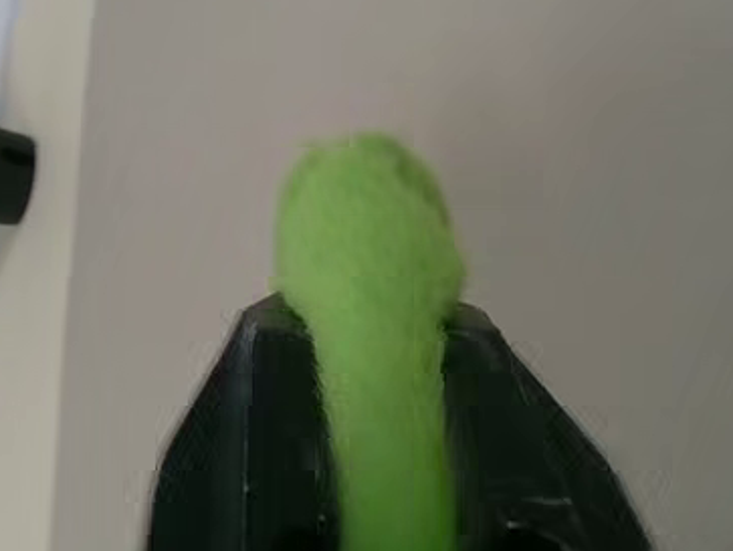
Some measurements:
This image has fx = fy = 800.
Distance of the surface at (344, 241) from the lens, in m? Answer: It's about 0.081 m away.
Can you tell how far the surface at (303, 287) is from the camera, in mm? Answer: It's 80 mm away.
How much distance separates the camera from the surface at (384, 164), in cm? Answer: Maybe 8.9 cm.
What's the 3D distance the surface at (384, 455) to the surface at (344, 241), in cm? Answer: approx 2.3 cm
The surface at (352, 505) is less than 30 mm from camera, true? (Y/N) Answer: N
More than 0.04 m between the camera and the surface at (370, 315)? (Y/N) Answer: Y
